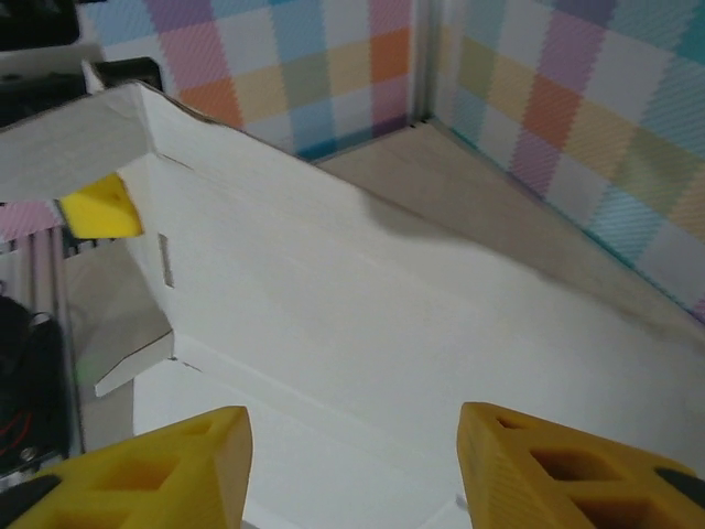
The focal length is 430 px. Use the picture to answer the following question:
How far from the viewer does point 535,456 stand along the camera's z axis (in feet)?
0.23

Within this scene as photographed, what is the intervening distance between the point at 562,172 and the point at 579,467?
686mm

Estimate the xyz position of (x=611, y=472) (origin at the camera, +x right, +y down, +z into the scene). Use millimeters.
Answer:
(39, 31, 64)

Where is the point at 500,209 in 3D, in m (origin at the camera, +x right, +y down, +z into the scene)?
(0.246, -0.090, 0.693)

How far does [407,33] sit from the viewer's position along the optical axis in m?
0.81

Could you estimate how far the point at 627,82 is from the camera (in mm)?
525

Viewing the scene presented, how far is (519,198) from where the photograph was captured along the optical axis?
0.71 metres

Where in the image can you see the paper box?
(362, 320)

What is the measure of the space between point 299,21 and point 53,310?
0.58 meters

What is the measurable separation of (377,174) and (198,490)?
0.74 metres

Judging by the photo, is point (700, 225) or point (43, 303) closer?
point (700, 225)

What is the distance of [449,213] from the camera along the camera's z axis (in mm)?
696

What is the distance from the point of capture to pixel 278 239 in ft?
0.50

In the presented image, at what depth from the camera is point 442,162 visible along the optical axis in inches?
30.94

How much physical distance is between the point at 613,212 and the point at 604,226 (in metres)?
0.03

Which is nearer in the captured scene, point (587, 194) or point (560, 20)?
point (560, 20)

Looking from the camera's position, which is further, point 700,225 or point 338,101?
point 338,101

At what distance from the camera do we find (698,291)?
21.29 inches
